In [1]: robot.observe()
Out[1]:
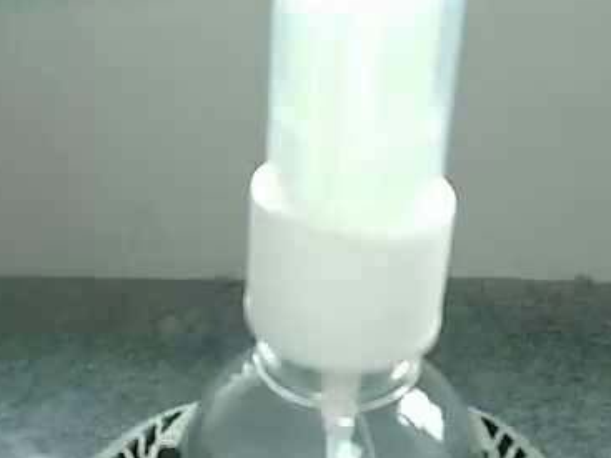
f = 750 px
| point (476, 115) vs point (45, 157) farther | Point (45, 157). |
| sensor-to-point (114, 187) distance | 0.559 m. |
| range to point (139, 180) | 0.549 m. |
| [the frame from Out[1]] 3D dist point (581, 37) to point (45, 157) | 0.379 m. |
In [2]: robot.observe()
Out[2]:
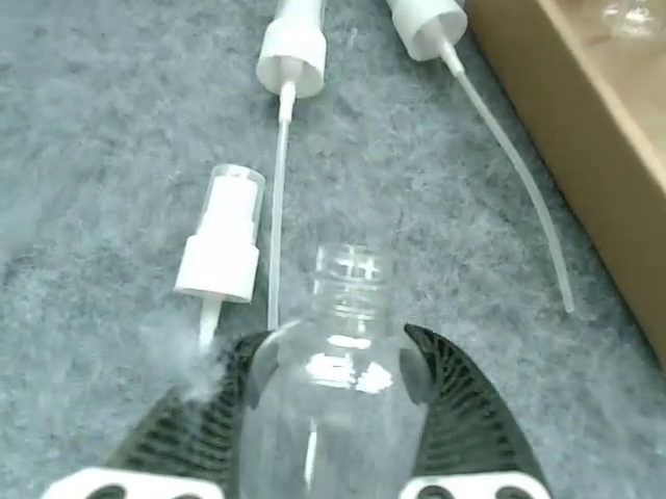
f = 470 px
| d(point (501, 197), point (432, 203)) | 0.025 m. |
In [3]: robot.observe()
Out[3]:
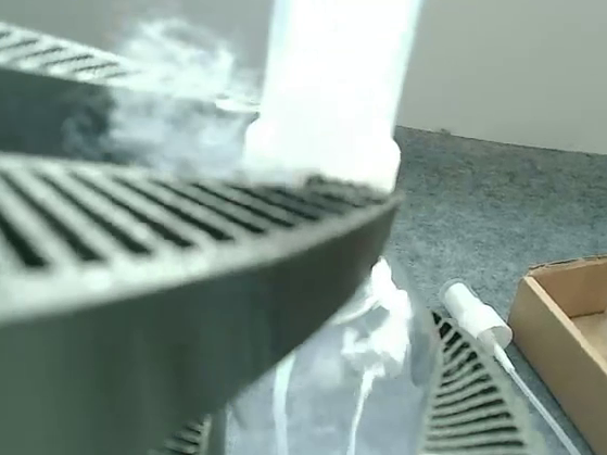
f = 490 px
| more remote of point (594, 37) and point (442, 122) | Point (442, 122). |
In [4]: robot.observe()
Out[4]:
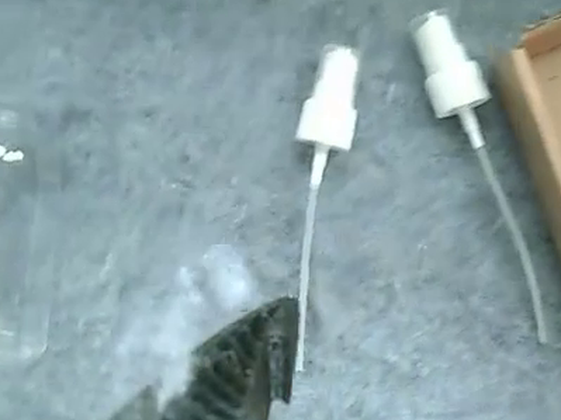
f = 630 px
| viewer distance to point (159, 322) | 0.283 m. |
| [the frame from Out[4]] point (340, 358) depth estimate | 0.275 m. |
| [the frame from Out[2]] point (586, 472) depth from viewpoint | 0.143 m. |
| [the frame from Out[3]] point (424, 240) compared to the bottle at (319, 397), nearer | The bottle at (319, 397). |
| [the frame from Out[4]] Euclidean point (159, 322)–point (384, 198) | 0.111 m. |
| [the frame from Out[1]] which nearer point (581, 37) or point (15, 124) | Point (581, 37). |
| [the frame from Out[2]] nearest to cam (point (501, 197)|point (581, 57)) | Point (581, 57). |
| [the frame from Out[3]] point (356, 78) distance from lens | 0.064 m. |
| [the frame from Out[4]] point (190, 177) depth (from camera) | 0.279 m. |
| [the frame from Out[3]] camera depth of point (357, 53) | 0.063 m. |
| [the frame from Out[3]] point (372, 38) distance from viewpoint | 0.062 m. |
